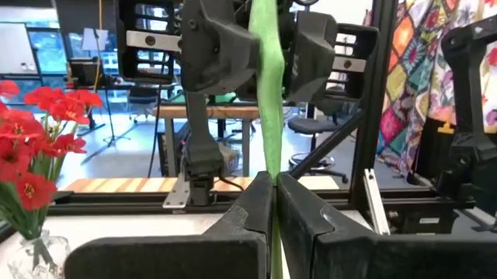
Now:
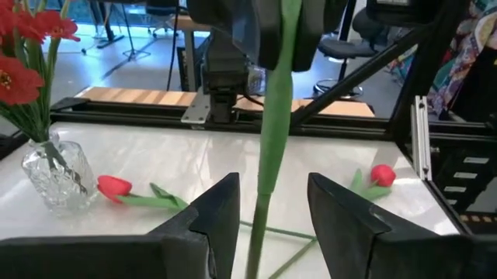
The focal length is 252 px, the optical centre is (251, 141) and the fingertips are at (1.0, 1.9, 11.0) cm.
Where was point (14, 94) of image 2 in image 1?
[33, 201]
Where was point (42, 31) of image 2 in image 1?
[59, 149]
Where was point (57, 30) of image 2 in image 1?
[70, 147]
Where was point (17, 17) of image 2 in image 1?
[44, 142]
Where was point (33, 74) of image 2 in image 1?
[51, 184]
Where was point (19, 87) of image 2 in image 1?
[38, 195]
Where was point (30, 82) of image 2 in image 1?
[47, 191]
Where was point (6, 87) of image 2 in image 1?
[29, 196]
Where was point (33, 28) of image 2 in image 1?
[53, 148]
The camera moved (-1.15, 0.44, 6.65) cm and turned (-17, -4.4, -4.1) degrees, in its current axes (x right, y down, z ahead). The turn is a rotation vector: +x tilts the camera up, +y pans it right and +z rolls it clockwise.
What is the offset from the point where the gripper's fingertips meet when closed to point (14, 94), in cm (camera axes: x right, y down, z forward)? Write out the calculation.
Match in image 1: (33, 201)
Lens distortion: small
With the camera's turn undone = (33, 201) rotated by (17, 4.4, 4.1) degrees = (67, 110)
Shift in x = 67 − 14 = 53 px
Pixels from centre = 67 − 251 = -184 px
Depth = (focal length × move right − pixels from centre × move ahead) / shift = (252 × (-1.15) − (-184) × 6.65) / 53 = (-289.8 − (-1223.6)) / 53 = 933.8 / 53 = 17.6 cm
Right of the camera ≈ -16.8 cm
Down from the camera ≈ -3.4 cm
From the fingertips = (right, down, depth) − fingertips = (-16.8, -3.4, 17.6) − (1.0, 1.9, 11.0) = (-17.8, -5.3, 6.6) cm
Between the fingers? no
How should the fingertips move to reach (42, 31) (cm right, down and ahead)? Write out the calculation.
Match in image 1: (59, 149)
Lens distortion: small
With the camera's turn undone = (59, 149) rotated by (17, 4.4, 4.1) degrees = (83, 61)
Shift in x = 83 − 42 = 41 px
Pixels from centre = 83 − 251 = -168 px
Depth = (focal length × move right − pixels from centre × move ahead) / shift = (252 × (-1.15) − (-168) × 6.65) / 41 = (-289.8 − (-1117.2)) / 41 = 827.4 / 41 = 20.2 cm
Right of the camera ≈ -17.0 cm
Down from the camera ≈ -9.0 cm
From the fingertips = (right, down, depth) − fingertips = (-17.0, -9.0, 20.2) − (1.0, 1.9, 11.0) = (-18.0, -10.9, 9.2) cm
Between the fingers? no
